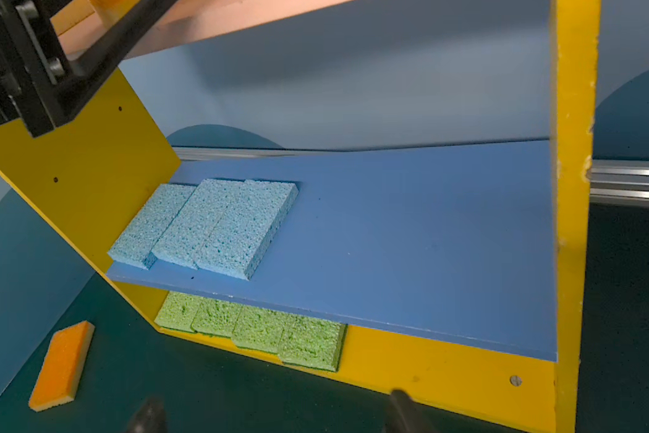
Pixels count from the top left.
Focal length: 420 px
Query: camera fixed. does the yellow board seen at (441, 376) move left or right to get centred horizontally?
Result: left
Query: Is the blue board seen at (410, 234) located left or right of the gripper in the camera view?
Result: right
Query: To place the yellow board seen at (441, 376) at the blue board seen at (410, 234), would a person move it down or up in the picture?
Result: up
